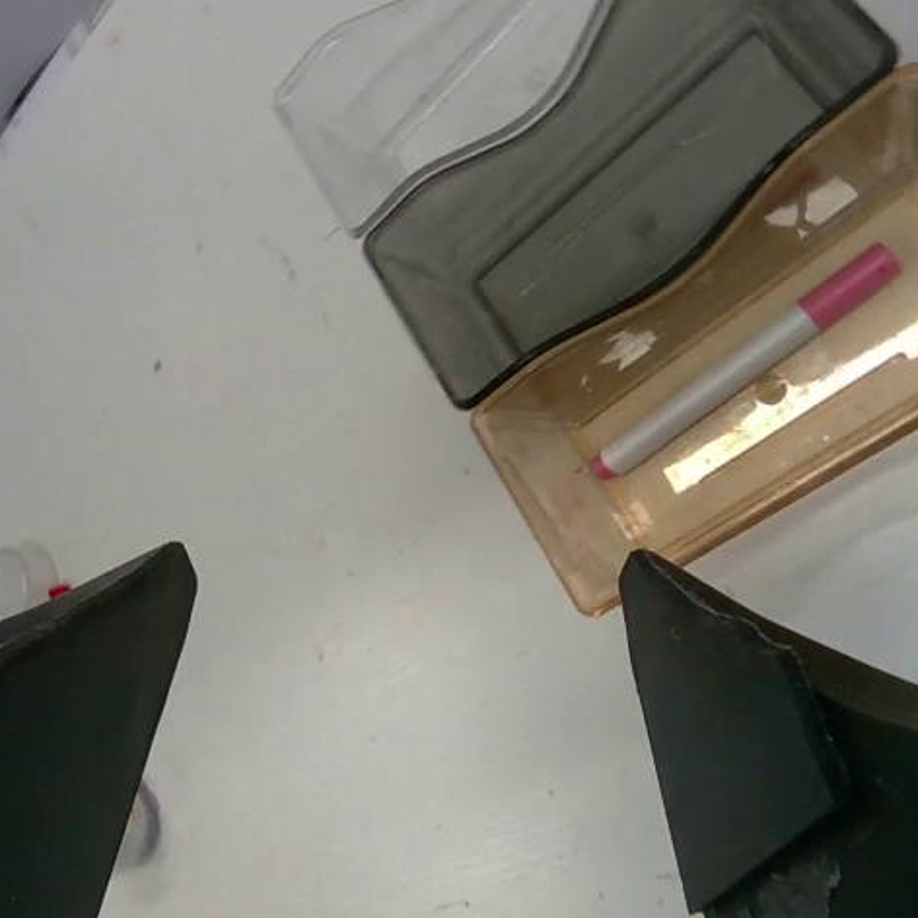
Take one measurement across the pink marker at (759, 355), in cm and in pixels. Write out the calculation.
Physical size: about 12.2 cm
Endpoints: (599, 477), (894, 254)
Size in pixels = sqrt((894 - 599)^2 + (477 - 254)^2) = 370 px
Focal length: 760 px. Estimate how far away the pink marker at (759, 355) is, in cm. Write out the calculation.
Distance = focal length * physical size / size in pixels = 760 * 12.2 / 370 = 25.1 cm
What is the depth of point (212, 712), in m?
0.429
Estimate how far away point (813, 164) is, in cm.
23.2
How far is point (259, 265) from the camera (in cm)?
40.3
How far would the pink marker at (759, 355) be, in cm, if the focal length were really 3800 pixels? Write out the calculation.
Distance = focal length * physical size / size in pixels = 3800 * 12.2 / 370 = 125.3 cm
